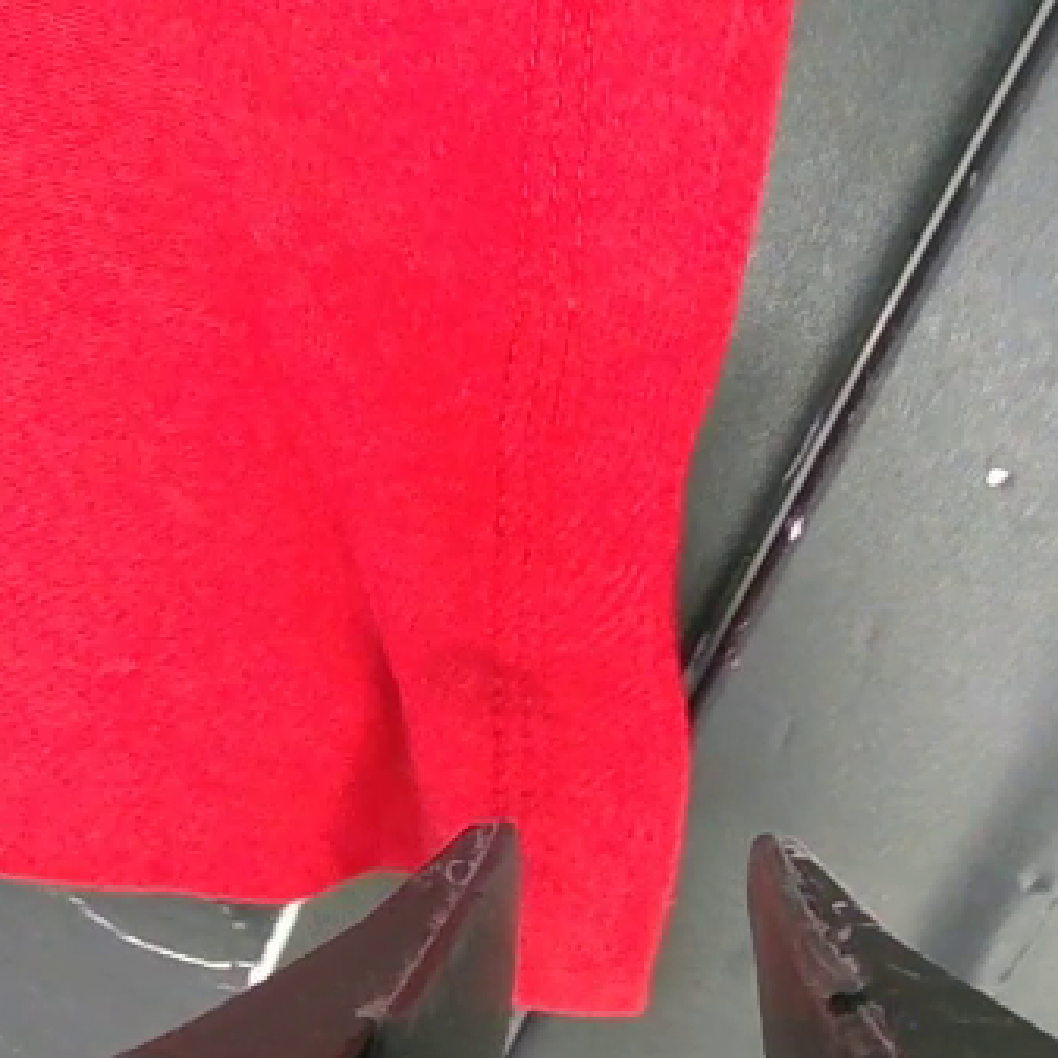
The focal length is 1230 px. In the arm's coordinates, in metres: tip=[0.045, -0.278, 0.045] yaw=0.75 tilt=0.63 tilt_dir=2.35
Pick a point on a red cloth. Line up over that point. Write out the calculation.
Red cloth: at (180, 359)
Going straight down, the gripper lands at: (638, 800)
Offset right in the picture ~ -0.064 m
Offset up in the picture ~ 0.061 m
Picture right, in the arm's axes = (cos(yaw), sin(yaw)) = (cos(0.75), sin(0.75)) = (0.732, 0.682)
Picture up, in the arm's axes = (-sin(yaw), cos(yaw)) = (-0.682, 0.732)
Move = offset right * picture right + offset up * picture up = -0.064 * (0.732, 0.682) + 0.061 * (-0.682, 0.732) = (-0.088, 0.001) m
Target = tip + move = (0.045, -0.278) + (-0.088, 0.001) = (-0.043, -0.277) m
Length of the move = sqrt((-0.088)**2 + 0.001**2) = 0.088 m
Lined up to begin with (within 0.02 m)? 0.088 >= 0.02, so no
